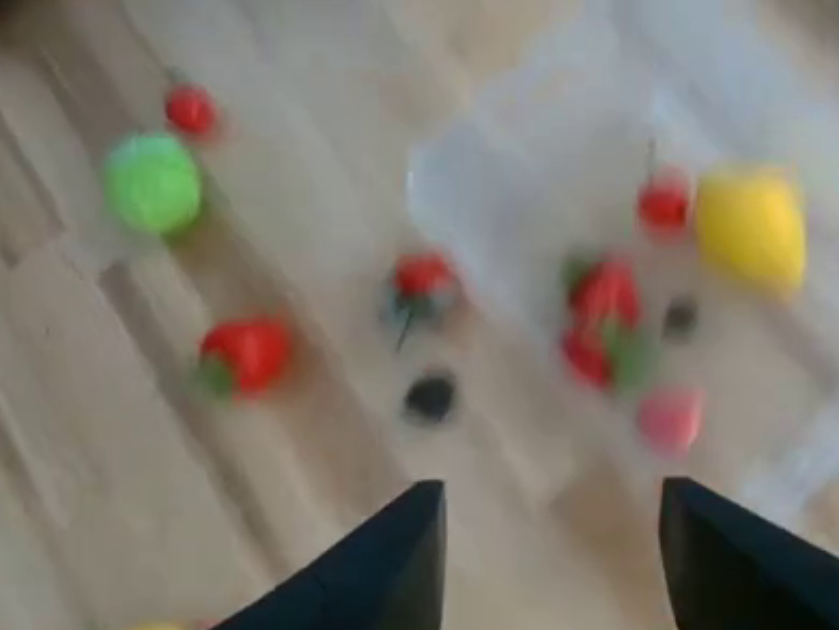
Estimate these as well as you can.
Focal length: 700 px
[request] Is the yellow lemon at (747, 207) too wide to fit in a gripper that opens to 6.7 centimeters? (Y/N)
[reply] N
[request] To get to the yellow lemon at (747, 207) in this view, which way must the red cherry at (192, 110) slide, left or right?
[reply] Right
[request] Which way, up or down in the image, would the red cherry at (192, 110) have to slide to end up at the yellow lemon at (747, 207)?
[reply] Down
